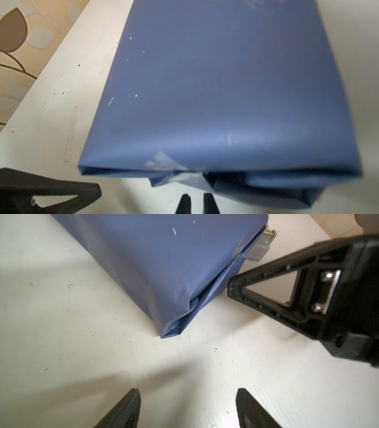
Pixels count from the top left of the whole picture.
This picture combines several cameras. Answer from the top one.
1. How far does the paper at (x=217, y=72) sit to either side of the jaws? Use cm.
Right by 1.0 cm
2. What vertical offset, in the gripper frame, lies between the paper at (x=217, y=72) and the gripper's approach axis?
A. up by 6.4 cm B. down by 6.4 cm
A. up by 6.4 cm
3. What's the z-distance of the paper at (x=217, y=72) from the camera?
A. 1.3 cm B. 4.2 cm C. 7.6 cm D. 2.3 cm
C. 7.6 cm
